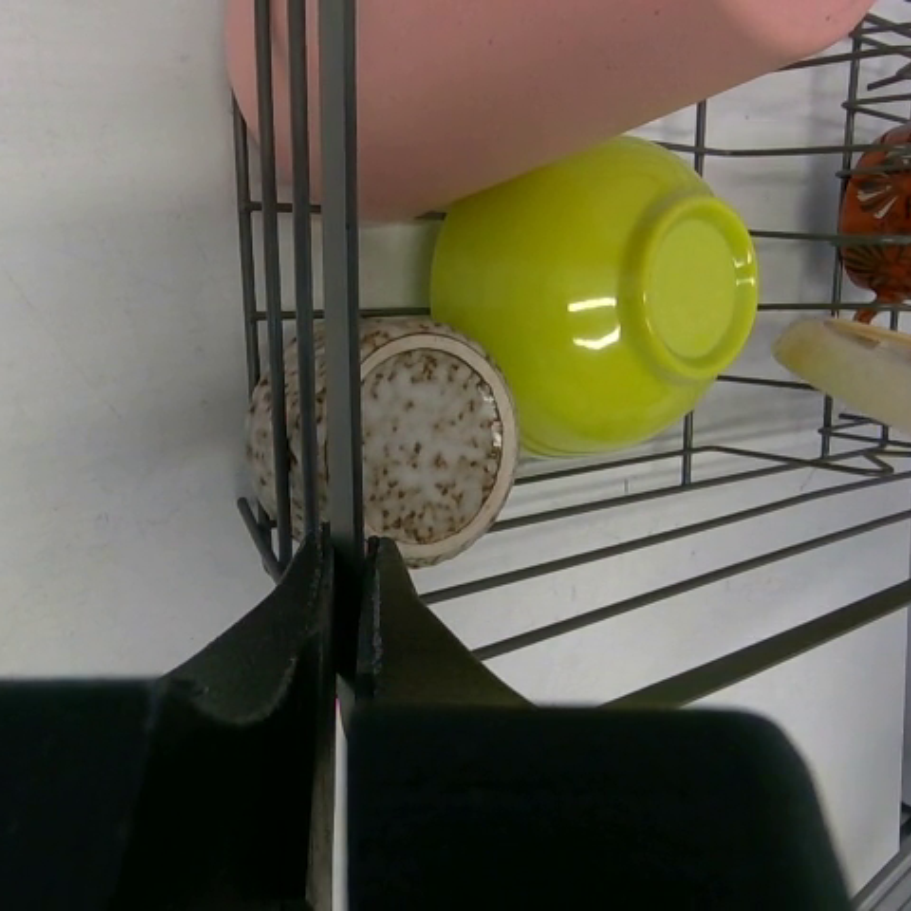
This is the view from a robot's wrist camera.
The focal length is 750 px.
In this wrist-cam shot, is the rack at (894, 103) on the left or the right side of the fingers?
right
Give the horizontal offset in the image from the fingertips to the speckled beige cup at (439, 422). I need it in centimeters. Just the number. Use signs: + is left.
-1.9
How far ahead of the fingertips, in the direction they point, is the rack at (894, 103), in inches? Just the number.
12.2
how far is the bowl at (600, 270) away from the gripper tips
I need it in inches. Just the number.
4.4
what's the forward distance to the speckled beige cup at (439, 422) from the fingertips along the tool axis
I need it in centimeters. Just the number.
5.2
